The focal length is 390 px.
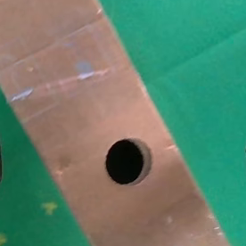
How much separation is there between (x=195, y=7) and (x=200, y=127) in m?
0.131

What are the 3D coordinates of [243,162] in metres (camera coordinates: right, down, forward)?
(0.135, 0.045, 0.447)

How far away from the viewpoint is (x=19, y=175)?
39.0 centimetres

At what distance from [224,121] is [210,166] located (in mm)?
52

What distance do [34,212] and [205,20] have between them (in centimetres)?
27.5

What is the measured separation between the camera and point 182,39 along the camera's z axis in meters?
0.422

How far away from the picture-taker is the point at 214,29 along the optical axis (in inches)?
16.91

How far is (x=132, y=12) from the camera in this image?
16.06 inches

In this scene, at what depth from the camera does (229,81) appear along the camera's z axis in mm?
437

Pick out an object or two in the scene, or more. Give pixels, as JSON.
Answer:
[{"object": "cardboard box", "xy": [76, 80]}]

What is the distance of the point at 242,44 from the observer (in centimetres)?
43.8

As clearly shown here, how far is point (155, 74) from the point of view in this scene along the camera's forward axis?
1.371 feet

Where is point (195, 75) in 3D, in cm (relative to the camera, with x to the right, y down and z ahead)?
(7.8, -5.2, 42.8)

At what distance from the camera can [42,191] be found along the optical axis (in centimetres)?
39.7

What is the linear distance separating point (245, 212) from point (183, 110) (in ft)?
0.461
